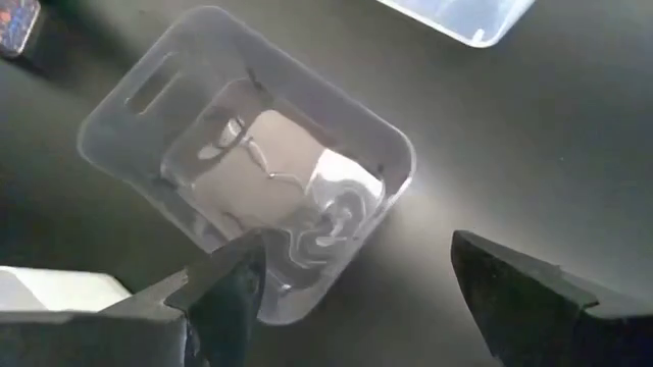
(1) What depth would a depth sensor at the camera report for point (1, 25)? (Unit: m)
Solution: 0.322
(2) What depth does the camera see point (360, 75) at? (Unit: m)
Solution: 0.306
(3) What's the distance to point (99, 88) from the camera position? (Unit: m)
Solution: 0.329
